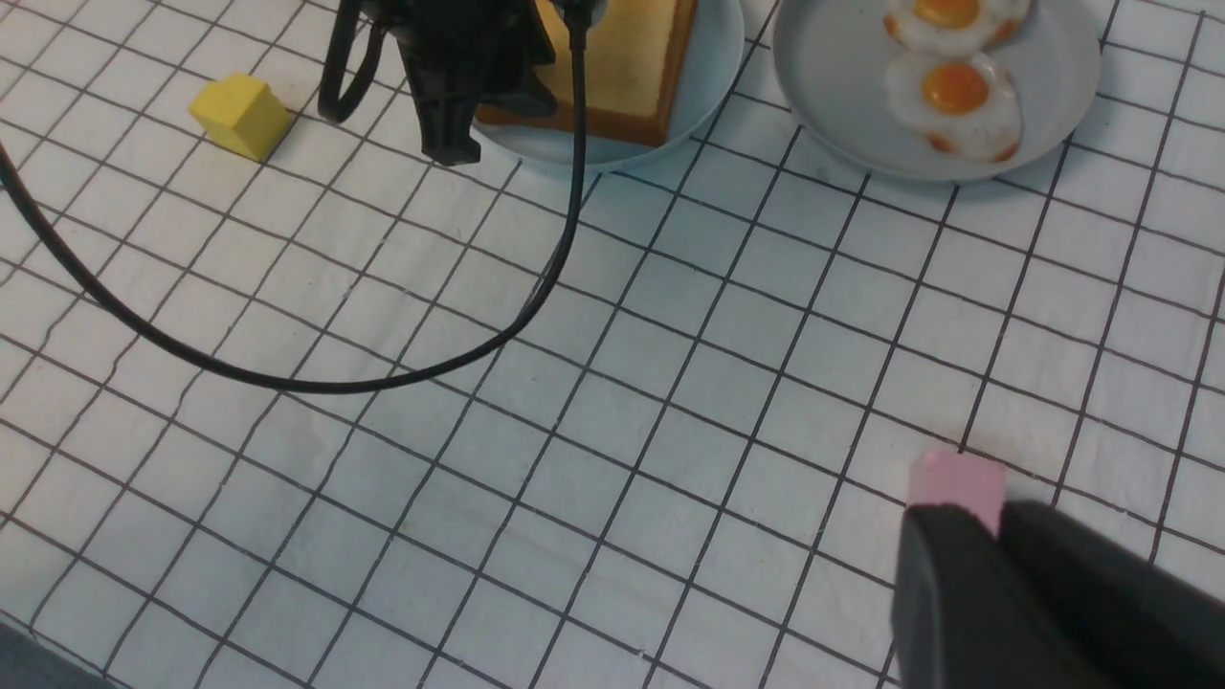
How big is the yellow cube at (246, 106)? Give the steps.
True size ~ 4.8 cm
Opposite edges: (218, 143), (265, 83)
Size in pixels = sqrt((265 - 218)**2 + (143 - 83)**2) = 76 px
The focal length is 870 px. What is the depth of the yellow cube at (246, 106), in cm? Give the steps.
Depth = focal length * true size / size in pixels = 870 * 4.8 / 76 = 54.9 cm
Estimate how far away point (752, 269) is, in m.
0.486
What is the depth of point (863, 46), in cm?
53.6
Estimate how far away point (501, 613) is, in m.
0.423
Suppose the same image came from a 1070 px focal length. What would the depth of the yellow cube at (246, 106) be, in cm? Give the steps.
Depth = focal length * true size / size in pixels = 1070 * 4.8 / 76 = 67.6 cm
